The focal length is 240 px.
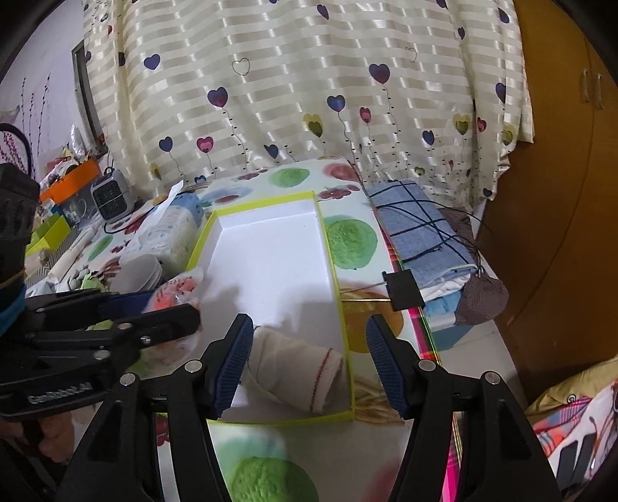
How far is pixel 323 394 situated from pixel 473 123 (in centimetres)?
85.0

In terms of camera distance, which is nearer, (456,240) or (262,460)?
(262,460)

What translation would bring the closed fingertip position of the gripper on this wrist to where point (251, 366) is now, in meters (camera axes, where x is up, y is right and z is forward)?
(-0.028, -0.035, 0.002)

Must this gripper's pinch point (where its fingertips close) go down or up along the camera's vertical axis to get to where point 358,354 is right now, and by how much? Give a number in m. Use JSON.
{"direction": "down", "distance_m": 0.038}

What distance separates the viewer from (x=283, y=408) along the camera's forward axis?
13.9 cm

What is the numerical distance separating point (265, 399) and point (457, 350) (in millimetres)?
910

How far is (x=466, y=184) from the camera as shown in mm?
676

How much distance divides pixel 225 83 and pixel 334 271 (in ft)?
2.031

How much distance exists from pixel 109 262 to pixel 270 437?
43.3 centimetres

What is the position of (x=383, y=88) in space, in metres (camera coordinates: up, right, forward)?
(0.477, 0.212, 0.513)

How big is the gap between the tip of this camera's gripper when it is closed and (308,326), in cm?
7.5

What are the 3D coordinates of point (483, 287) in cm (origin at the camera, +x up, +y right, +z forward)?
(-7.4, 46.0, 49.5)

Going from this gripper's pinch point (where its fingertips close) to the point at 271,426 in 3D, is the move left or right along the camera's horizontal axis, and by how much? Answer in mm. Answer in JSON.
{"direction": "left", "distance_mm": 27}

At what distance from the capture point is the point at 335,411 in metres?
0.121

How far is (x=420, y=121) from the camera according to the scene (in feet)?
1.818

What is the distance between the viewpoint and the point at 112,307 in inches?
4.58

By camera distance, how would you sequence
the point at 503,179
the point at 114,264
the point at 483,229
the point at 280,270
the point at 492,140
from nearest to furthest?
the point at 280,270 → the point at 114,264 → the point at 492,140 → the point at 503,179 → the point at 483,229

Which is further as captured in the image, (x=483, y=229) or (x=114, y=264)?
(x=483, y=229)

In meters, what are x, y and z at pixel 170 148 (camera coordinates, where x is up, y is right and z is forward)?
(0.321, -0.397, 0.552)

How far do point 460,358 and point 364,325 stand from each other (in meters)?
0.834

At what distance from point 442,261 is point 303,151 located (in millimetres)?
474

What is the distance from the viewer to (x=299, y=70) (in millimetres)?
468

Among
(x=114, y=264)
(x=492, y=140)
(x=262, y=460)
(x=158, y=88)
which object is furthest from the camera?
(x=492, y=140)

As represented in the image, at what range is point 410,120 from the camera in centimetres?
56.0

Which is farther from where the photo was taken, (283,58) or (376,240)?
(283,58)

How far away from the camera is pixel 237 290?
24.7 centimetres

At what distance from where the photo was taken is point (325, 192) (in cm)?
38.1
